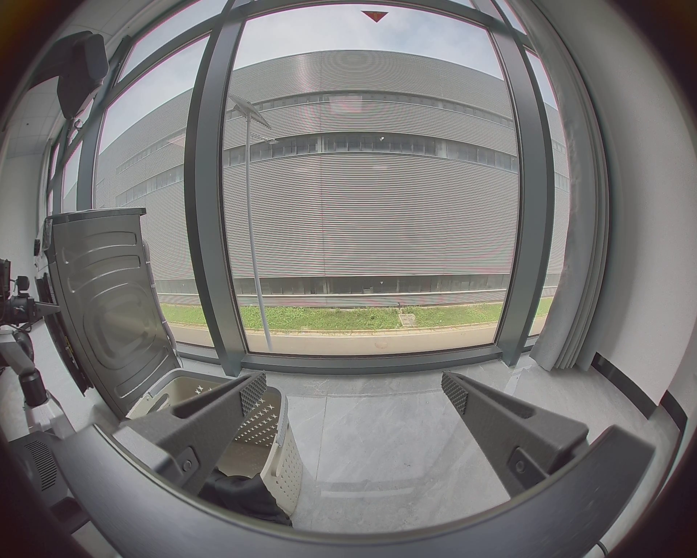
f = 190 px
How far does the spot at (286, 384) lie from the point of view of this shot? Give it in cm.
around 79.3 cm
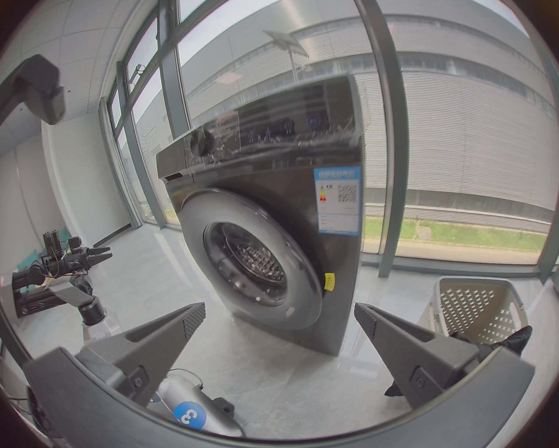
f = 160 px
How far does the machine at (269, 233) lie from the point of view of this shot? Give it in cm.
around 28.0 cm
